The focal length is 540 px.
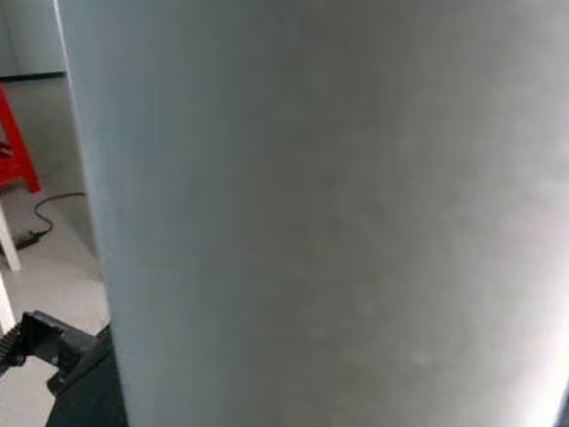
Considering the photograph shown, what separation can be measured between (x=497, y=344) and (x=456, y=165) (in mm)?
20

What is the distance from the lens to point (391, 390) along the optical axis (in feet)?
0.184

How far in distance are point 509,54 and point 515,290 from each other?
22 millimetres

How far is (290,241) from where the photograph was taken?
0.049m

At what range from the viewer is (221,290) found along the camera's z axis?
52mm

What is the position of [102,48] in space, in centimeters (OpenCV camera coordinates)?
(-1.7, -1.5, 4.7)

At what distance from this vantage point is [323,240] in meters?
0.049

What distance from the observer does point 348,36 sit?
4.3 centimetres

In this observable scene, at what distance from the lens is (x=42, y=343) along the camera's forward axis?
0.776 feet

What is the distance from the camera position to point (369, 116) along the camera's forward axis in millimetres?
45

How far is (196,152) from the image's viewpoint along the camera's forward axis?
0.154 feet

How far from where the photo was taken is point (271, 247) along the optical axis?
0.049 meters

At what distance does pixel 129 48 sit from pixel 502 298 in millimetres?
42

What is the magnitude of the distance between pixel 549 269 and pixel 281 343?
0.027 metres

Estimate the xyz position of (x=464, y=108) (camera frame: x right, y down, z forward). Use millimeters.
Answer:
(15, -9, 45)

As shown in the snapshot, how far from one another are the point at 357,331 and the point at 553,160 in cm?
2.3

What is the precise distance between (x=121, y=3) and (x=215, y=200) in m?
0.019

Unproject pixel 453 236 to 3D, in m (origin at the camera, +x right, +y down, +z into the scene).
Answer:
(0.015, 0.002, 0.049)
